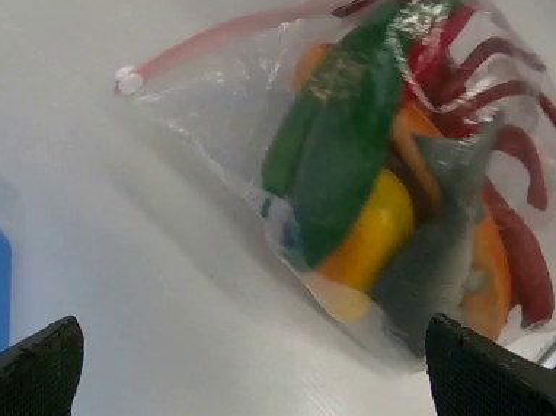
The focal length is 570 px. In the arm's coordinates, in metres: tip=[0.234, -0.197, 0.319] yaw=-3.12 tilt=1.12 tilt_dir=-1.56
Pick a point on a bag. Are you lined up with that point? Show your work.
Bag: pixel (379, 112)
Going straight down, the gripper lands at: (247, 374)
Error right in the picture ≈ 0.073 m
Error up in the picture ≈ 0.137 m
Picture right, in the arm's axes = (cos(yaw), sin(yaw)) = (cos(-3.12), sin(-3.12)) = (-1.000, -0.022)
Picture up, in the arm's axes = (-sin(yaw), cos(yaw)) = (0.022, -1.000)
Move = error right × picture right + error up × picture up = 0.073 × (-1.000, -0.022) + 0.137 × (0.022, -1.000) = (-0.070, -0.139) m
Goal = tip + move = (0.234, -0.197) + (-0.070, -0.139) = (0.164, -0.336) m
Length of the move = √((-0.070)² + (-0.139)²) = 0.156 m
Lined up (within 0.02 m)? 0.156 ≥ 0.02, so no
